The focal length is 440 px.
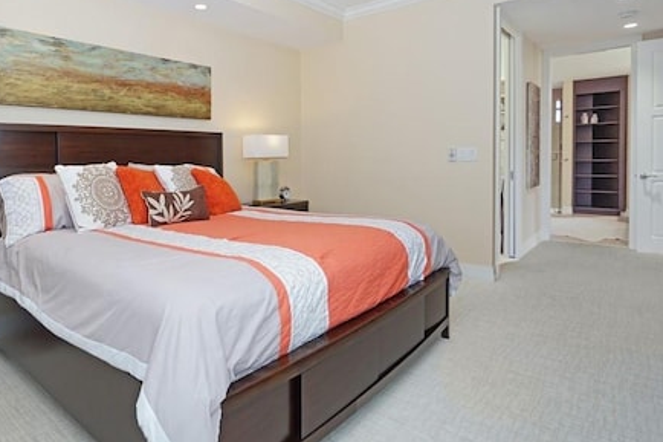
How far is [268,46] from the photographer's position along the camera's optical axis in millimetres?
4680

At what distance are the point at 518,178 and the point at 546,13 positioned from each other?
1.77 m

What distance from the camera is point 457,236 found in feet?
14.5

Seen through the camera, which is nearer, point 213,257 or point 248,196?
point 213,257

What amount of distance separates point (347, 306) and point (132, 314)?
889mm

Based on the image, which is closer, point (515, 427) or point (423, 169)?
point (515, 427)

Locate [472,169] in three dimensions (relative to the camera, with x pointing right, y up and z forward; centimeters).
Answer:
(128, 50, 426)

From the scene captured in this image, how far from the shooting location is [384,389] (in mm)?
2307

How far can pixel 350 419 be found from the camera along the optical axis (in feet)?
6.80

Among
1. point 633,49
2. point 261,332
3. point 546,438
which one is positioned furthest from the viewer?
point 633,49

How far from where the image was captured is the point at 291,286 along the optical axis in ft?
5.38

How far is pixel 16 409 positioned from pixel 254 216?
1726 mm

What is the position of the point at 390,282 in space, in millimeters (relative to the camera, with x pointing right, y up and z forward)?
(274, -291, 2253)

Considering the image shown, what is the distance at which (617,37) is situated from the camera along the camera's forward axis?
5433mm

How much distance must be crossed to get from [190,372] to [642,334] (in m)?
3.05

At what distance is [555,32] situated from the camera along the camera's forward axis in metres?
5.17

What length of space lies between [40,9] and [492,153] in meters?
3.83

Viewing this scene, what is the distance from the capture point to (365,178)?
16.0 ft

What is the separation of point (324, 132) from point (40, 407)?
12.7 ft

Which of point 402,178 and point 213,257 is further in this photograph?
point 402,178

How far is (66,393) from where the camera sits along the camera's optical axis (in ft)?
5.93

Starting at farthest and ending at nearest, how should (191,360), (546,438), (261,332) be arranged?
1. (546,438)
2. (261,332)
3. (191,360)

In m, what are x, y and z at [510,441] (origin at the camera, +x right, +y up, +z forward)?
(0.71, -0.88, 1.99)
